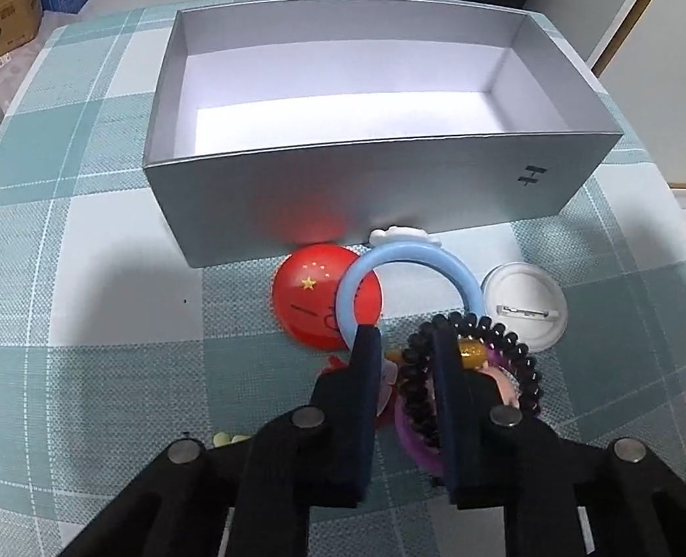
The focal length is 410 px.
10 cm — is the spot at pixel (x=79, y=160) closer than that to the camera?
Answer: No.
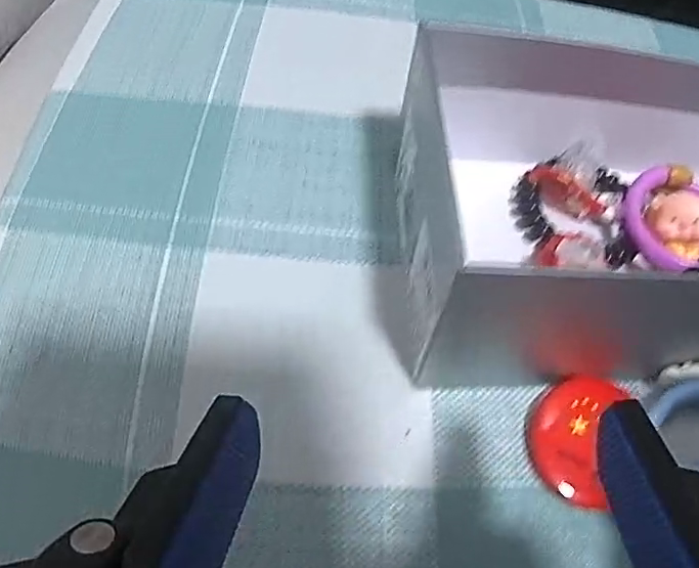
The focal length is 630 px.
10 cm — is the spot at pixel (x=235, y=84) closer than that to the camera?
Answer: No.
